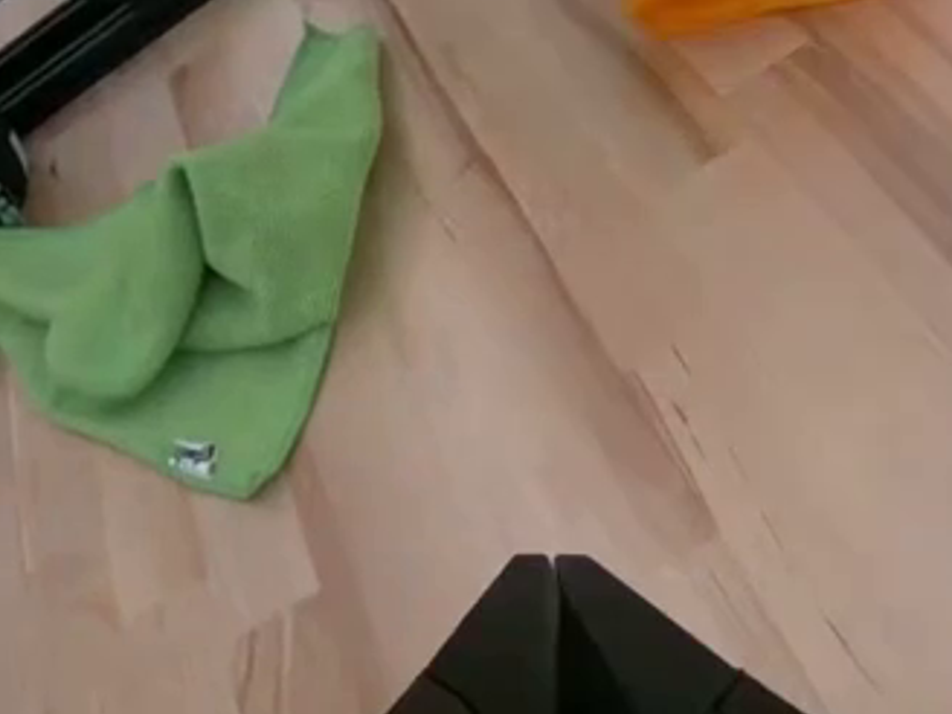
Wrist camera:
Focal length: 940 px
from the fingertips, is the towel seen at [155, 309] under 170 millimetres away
Nope.
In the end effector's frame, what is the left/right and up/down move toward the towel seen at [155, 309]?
153 millimetres left and 42 millimetres down.
